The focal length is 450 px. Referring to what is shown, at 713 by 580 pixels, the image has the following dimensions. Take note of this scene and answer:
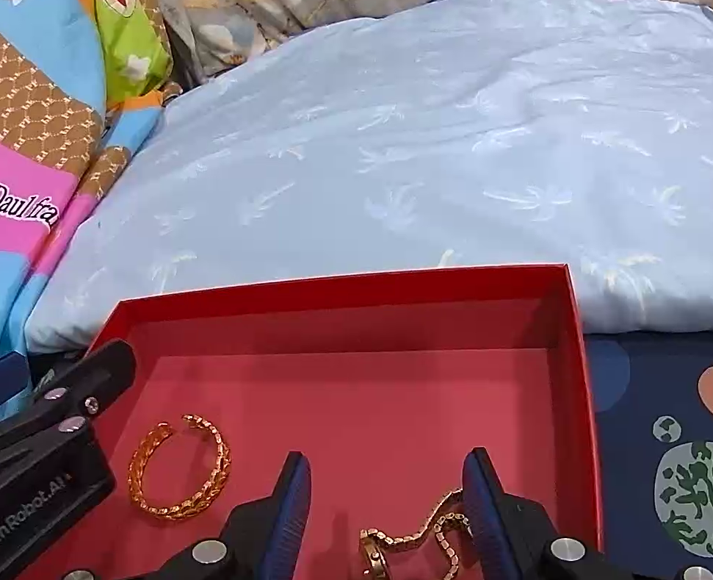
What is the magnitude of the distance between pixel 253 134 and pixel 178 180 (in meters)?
0.09

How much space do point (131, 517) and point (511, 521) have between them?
19.2 centimetres

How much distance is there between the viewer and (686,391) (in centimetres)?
16.2

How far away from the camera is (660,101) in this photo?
1.108 feet

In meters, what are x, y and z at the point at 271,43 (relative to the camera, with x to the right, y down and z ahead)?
(-0.196, -0.562, 0.910)

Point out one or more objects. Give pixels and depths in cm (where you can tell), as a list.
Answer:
- ring (410,553)
- light blue pillow (494,153): 29.4 cm
- red box (575,373)
- gold open bangle (180,469)

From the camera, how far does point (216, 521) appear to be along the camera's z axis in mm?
176

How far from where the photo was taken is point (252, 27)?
88.4 centimetres

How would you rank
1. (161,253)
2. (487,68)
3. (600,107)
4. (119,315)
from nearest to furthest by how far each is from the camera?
1. (119,315)
2. (161,253)
3. (600,107)
4. (487,68)

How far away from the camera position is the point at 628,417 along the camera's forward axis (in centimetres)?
16.3

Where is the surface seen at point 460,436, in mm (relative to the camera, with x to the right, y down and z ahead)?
(43, 61, 180)

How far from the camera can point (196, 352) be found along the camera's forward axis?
0.827 ft

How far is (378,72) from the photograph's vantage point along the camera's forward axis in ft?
1.78

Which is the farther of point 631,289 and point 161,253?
point 161,253

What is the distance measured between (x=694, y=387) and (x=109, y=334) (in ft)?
1.00

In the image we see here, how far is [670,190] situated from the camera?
0.22 m

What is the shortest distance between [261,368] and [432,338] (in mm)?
93

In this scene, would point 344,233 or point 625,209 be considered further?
point 344,233
